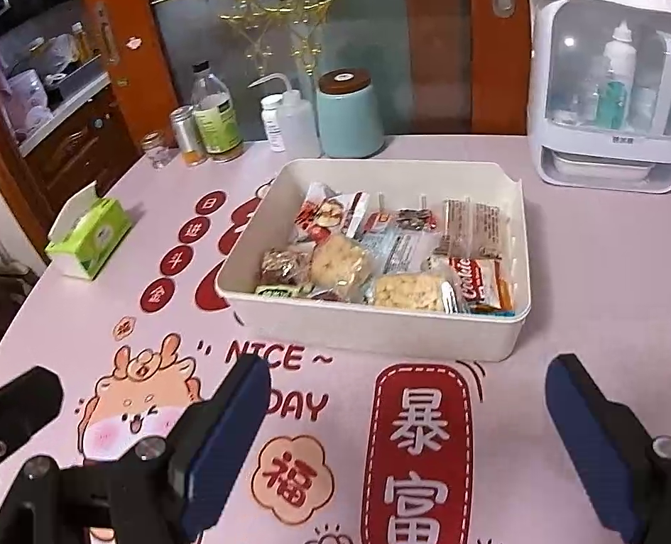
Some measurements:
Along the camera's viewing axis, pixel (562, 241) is 0.511 metres out.
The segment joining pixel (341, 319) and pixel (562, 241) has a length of 0.316 metres.
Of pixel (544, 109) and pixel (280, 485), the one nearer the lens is pixel (280, 485).
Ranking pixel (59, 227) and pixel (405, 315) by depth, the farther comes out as pixel (59, 227).
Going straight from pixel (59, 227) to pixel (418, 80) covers 0.672 metres.
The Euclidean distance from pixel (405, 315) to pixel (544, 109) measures 0.357 metres.
